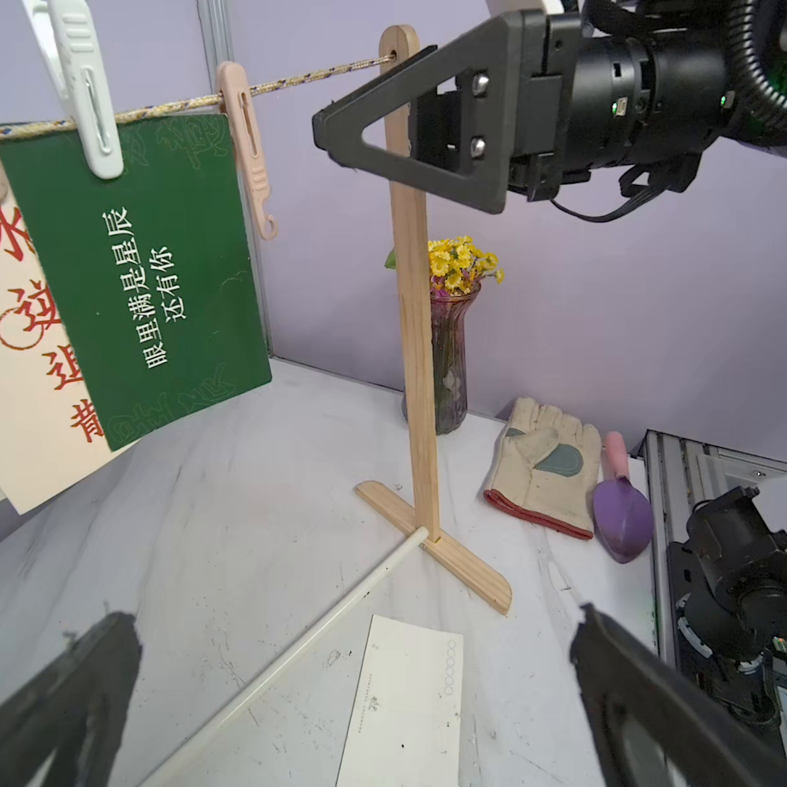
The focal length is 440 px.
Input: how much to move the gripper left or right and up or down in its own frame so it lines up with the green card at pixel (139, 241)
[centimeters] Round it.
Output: Left 10 cm; up 5 cm
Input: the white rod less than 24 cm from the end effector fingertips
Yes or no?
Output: No
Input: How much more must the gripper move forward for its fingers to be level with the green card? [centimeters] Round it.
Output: 15 cm
